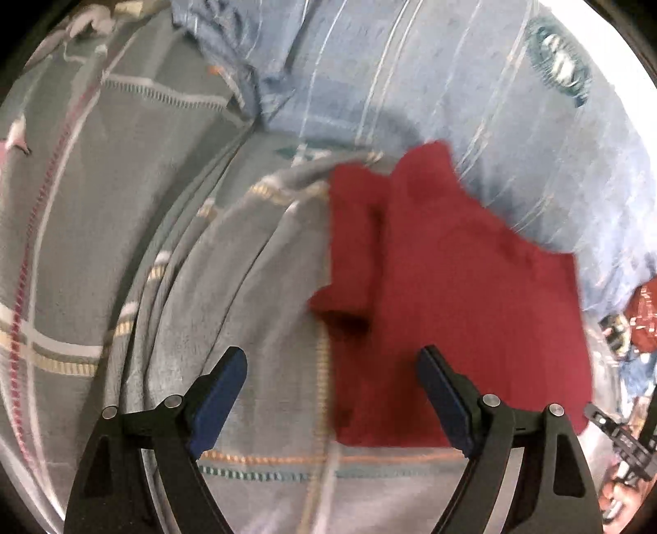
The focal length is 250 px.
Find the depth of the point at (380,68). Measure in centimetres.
22.6 centimetres

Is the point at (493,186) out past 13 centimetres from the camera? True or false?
true

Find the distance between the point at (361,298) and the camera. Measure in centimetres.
14.7 centimetres

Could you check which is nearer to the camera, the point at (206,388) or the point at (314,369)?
the point at (206,388)

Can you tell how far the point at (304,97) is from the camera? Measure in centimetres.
26.5 centimetres

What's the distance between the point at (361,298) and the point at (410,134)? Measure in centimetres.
24.4 centimetres

